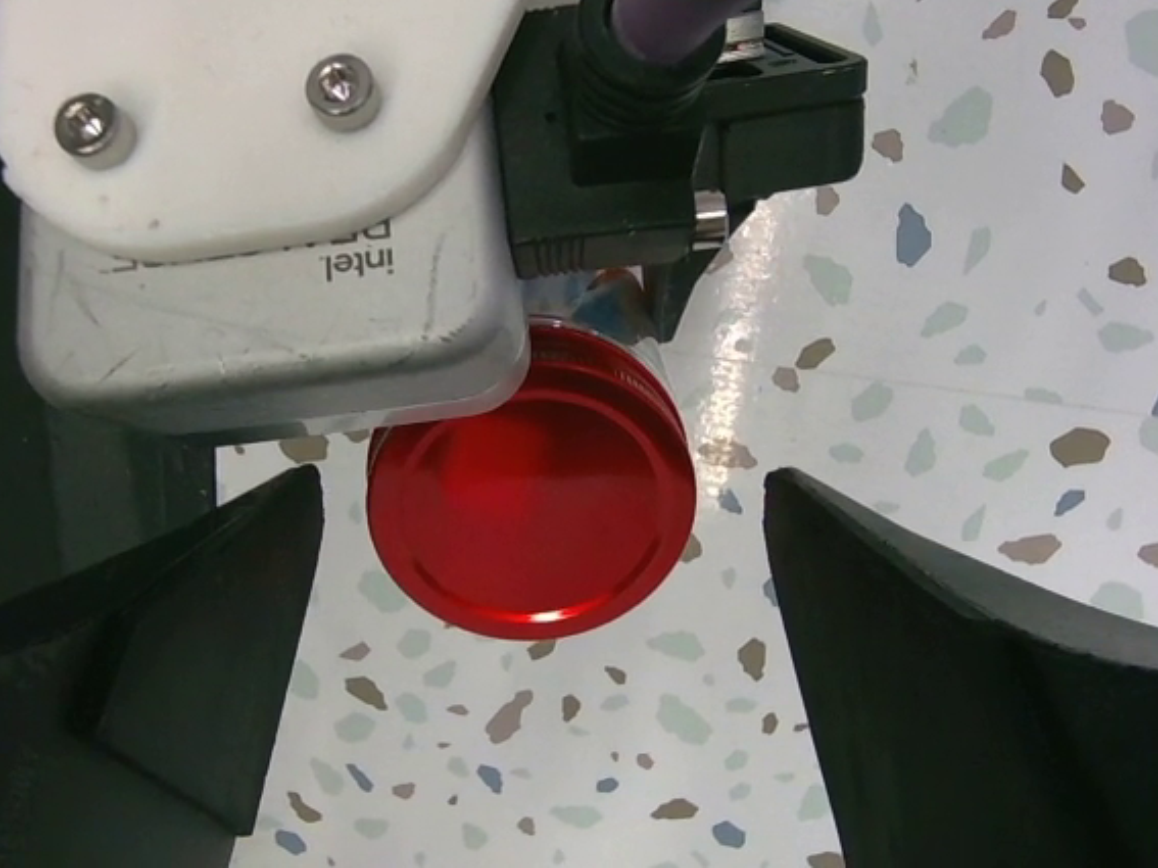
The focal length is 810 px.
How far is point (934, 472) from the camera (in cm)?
28.0
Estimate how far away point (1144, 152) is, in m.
0.242
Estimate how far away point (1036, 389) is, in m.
0.268
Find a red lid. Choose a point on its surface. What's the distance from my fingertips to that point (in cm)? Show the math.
Where the fingertips would meet: pixel (539, 487), depth ≈ 14.9 cm
Red lid: pixel (527, 519), depth ≈ 15.2 cm
Ahead = object depth - fingertip depth = 15.2 - 14.9 = 0.3 cm
Right of the fingertips ≈ -0.2 cm
Down from the fingertips ≈ 0.7 cm
Total distance = √(ahead² + right² + down²) = √(0.3² + (-0.2)² + 0.7²) = 0.8 cm
